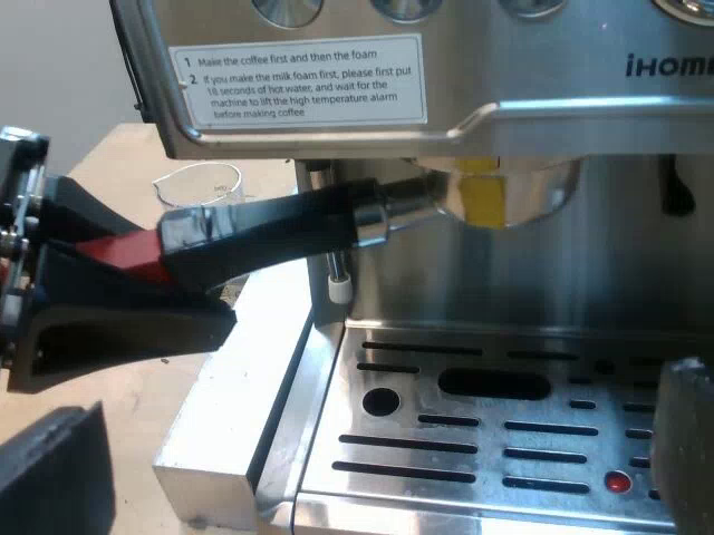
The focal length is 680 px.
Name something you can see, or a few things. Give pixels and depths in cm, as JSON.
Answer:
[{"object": "machine", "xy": [625, 123], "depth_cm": 18.1}]

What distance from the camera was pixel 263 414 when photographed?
1.176ft

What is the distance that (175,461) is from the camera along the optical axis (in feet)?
1.12

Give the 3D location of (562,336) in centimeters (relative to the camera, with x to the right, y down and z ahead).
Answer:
(10.6, 3.0, 37.0)

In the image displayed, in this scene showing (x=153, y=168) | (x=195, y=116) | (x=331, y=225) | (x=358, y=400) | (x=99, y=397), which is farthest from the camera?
(x=153, y=168)

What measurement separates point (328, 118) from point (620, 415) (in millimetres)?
217

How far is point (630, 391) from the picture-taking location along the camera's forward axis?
0.34 m

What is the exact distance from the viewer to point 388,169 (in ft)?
1.07

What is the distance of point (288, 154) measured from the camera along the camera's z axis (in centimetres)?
20.6

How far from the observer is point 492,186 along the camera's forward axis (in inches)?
9.25

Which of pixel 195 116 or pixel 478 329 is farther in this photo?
pixel 478 329

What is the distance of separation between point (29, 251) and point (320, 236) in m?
0.10

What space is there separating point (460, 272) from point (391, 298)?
0.141 ft

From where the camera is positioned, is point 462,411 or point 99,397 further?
point 99,397

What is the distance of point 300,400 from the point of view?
36.0cm

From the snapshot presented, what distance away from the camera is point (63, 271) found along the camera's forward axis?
229 mm

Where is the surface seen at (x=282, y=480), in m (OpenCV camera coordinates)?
(-0.040, 0.095, 0.321)

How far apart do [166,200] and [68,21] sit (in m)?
0.73
